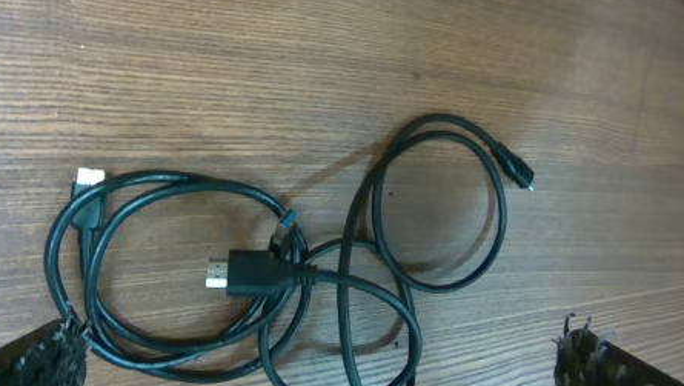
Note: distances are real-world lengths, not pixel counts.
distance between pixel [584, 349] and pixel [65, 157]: 221 millimetres
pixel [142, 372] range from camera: 256 millimetres
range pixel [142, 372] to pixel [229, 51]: 171 millimetres
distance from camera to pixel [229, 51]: 253 millimetres
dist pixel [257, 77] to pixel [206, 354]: 152 millimetres
